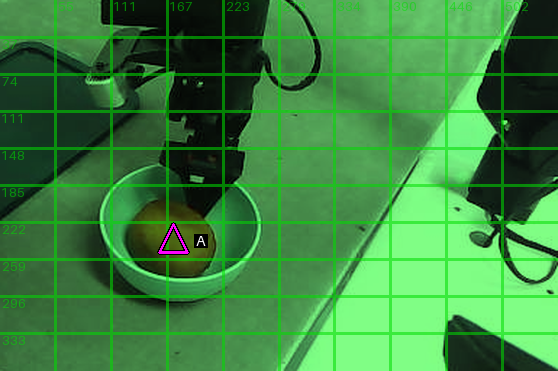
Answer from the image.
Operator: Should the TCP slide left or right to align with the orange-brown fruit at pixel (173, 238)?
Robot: left
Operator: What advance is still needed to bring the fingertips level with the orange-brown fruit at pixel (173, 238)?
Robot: Around 0.335 metres forward.
